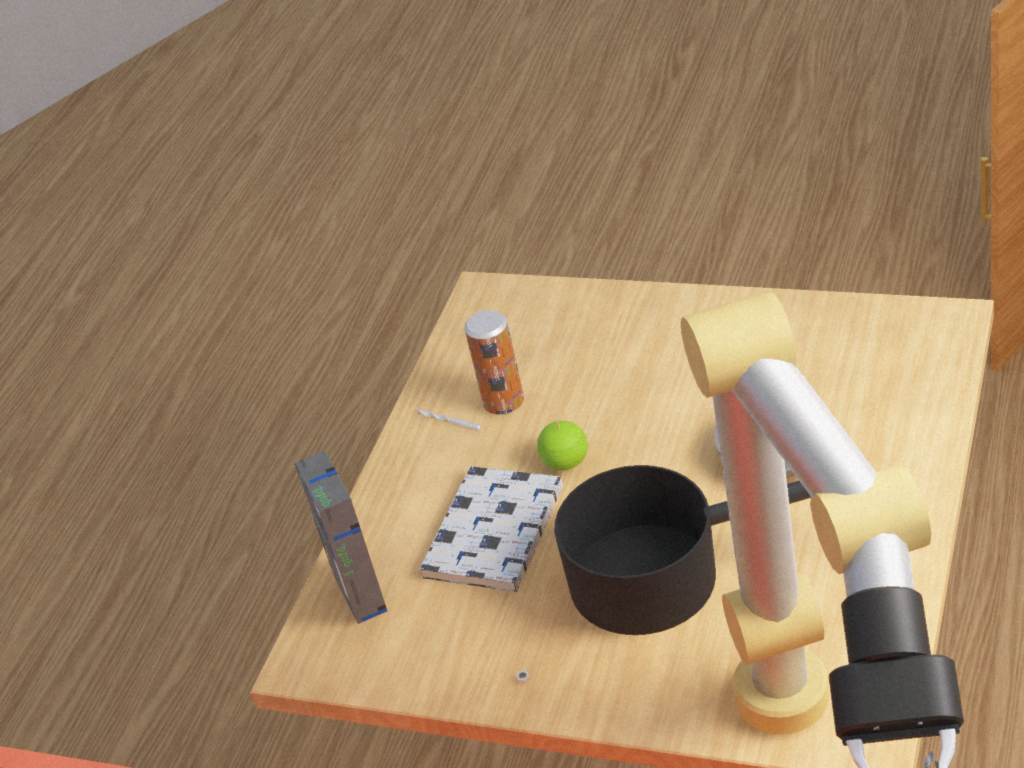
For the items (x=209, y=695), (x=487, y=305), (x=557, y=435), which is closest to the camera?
(x=557, y=435)

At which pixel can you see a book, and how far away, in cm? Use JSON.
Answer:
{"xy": [492, 528], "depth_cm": 208.7}

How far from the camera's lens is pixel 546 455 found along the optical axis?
2.134 meters

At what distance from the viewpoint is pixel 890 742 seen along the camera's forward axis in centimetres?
178.7

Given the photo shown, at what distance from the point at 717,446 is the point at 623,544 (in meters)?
0.163

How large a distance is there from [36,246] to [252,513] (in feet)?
3.641

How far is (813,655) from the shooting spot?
1841 millimetres

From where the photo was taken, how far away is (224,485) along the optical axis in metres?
3.264

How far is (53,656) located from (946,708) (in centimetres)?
195.3

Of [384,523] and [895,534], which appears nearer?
[895,534]

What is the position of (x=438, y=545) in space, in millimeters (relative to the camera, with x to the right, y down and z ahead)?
(-85, 187, 2081)

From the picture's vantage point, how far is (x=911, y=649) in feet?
4.742

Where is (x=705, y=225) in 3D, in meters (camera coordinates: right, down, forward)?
(0.388, -0.318, 3.602)

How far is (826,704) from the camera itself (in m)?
1.823

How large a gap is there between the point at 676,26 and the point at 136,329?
1461 millimetres

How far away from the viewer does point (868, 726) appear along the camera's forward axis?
1431 mm

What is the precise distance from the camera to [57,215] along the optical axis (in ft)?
13.286

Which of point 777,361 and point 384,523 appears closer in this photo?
point 777,361
